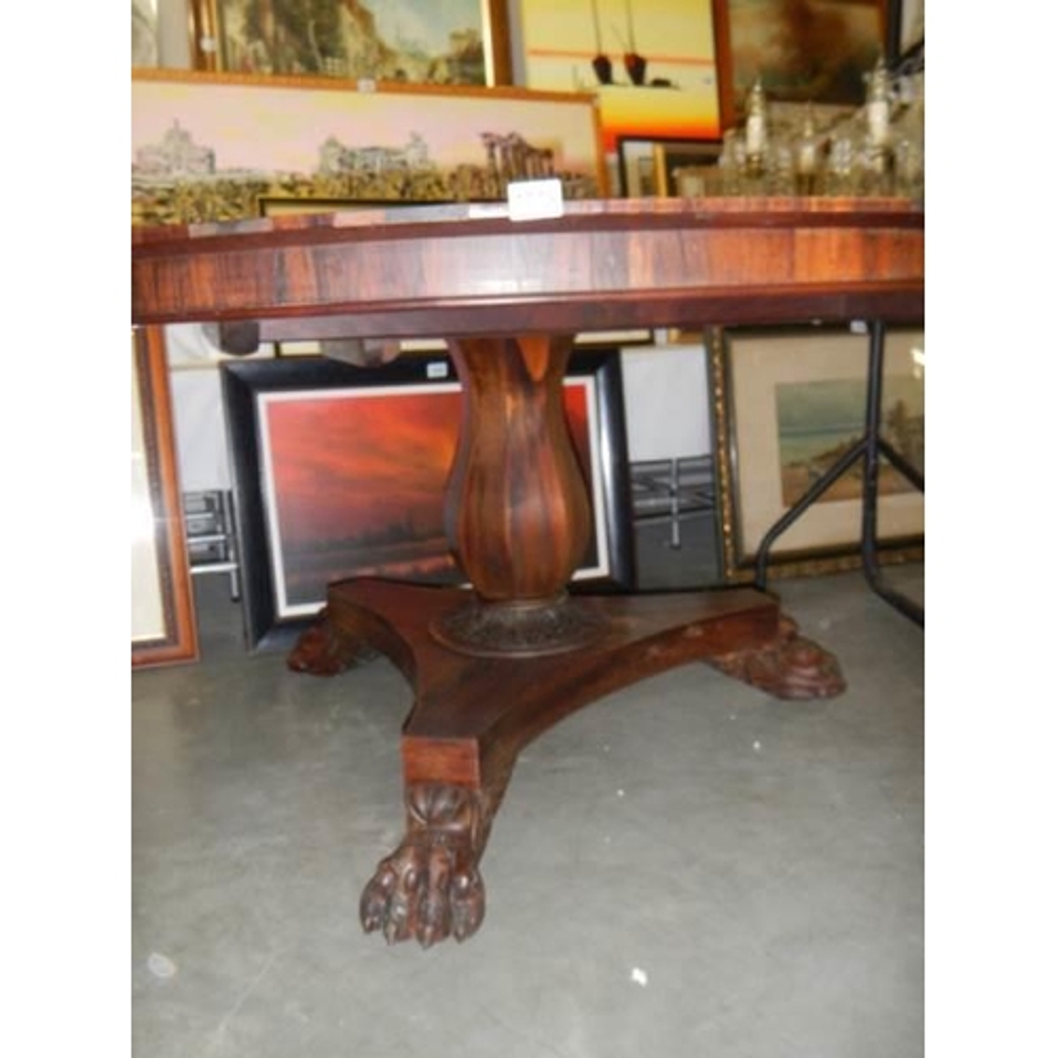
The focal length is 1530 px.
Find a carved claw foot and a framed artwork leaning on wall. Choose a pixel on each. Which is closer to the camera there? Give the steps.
Carved claw foot: pixel (430, 870), depth: about 171.8 cm
Framed artwork leaning on wall: pixel (386, 477), depth: about 269.6 cm
Comparison: 171.8 < 269.6
Closer: carved claw foot
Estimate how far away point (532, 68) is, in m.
3.176
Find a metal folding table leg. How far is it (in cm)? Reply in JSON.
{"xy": [870, 487], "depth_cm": 262.1}
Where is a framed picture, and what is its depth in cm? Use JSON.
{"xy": [343, 142], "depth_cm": 293.6}
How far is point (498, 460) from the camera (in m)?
2.043
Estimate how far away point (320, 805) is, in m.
1.971
